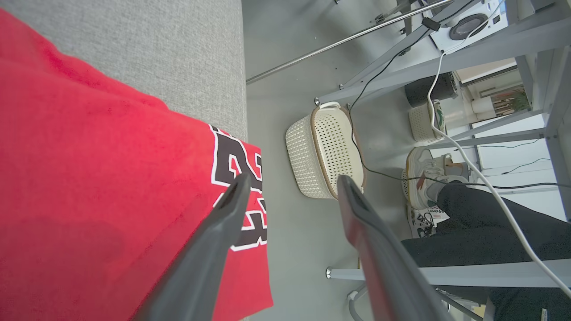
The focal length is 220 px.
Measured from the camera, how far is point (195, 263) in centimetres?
6.4

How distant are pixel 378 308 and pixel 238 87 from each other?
216 mm

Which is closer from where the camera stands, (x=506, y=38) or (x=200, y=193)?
(x=200, y=193)

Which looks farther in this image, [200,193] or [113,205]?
[200,193]

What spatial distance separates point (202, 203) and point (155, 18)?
0.15 m

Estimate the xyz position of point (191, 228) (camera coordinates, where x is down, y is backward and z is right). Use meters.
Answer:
(0.047, -0.146, -0.062)

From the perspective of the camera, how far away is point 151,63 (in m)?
0.16

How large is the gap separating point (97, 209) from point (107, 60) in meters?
0.09

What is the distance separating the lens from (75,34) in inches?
4.88

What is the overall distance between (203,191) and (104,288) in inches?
2.99

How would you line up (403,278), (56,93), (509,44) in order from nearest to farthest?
(403,278)
(56,93)
(509,44)

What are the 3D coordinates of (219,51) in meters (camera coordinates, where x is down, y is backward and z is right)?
(-0.106, -0.215, -0.064)

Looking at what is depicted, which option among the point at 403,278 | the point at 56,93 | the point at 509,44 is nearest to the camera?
the point at 403,278

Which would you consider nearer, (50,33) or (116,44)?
(50,33)

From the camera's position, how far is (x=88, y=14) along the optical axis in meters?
0.13

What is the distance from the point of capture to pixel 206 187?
16.1 centimetres

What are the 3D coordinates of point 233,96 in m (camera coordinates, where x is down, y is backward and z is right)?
(-0.063, -0.220, -0.051)

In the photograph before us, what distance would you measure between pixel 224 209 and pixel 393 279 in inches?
2.38

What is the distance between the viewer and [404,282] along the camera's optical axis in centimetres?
6.0

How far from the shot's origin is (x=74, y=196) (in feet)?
0.36

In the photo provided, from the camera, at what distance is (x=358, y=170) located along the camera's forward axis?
91.9cm

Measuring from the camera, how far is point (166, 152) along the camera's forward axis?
0.480 ft
